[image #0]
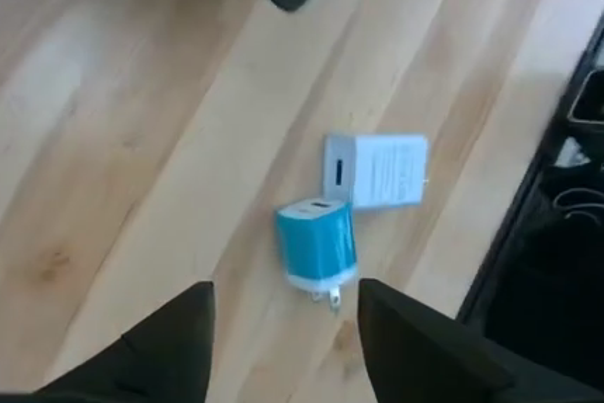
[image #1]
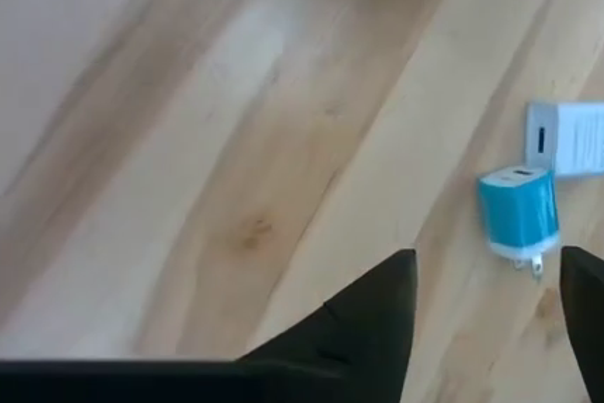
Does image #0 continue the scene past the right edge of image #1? yes
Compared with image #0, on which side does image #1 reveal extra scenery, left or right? left
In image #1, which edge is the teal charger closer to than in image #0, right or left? right
